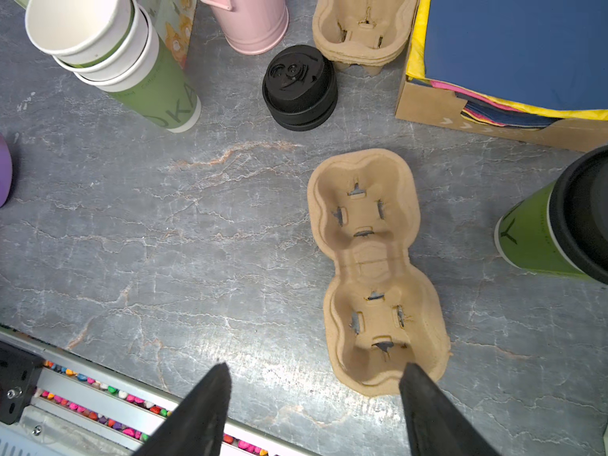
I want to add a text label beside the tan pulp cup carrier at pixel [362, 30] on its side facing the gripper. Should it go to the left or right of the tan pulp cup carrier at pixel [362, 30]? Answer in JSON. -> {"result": "left"}
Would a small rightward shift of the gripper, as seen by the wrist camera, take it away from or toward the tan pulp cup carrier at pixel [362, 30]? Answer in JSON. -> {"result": "toward"}
